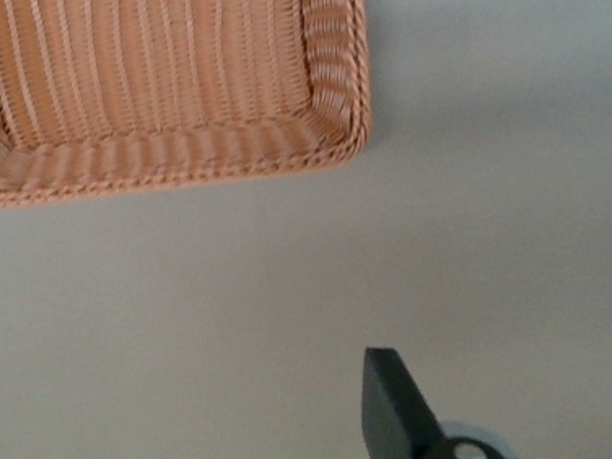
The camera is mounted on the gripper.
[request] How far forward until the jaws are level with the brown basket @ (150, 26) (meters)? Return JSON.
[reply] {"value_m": 0.396}
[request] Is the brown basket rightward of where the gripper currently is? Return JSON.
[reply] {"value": false}
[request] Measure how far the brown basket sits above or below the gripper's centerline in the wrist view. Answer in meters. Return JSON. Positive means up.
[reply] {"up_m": 0.129}
